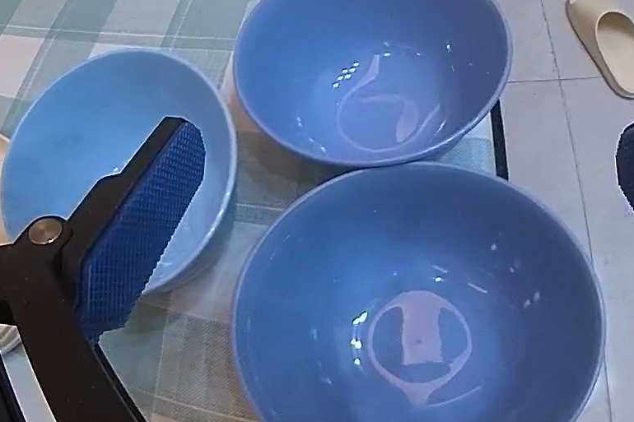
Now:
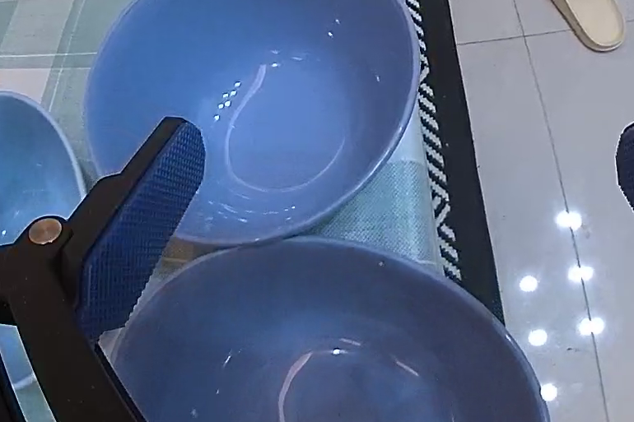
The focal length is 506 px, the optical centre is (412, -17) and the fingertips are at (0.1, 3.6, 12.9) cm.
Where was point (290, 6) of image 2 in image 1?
[401, 9]
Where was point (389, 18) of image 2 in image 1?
[488, 18]
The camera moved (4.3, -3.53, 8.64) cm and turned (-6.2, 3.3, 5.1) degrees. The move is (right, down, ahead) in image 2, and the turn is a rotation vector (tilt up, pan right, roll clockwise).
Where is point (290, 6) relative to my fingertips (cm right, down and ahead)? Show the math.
In image 1: (401, 9)
Lens distortion: small
Without the rotation = (401, 9) rotated by (6.2, -3.3, -5.1) degrees = (372, -44)
Shift in x = 372 - 290 = 82 px
Pixels from centre = 372 - 412 = -40 px
Depth = (focal length × move right - pixels from centre × move ahead) / shift = (506 × 4.3 - (-40) × 8.64) / 82 = (2175.8 - (-345.6)) / 82 = 2521.4 / 82 = 30.7 cm
Right of the camera ≈ -7.6 cm
Down from the camera ≈ 1.5 cm
From the fingertips = (right, down, depth) - fingertips = (-7.6, 1.5, 30.7) - (0.1, 3.6, 12.9) = (-7.7, -2.1, 17.8) cm
Between the fingers? no
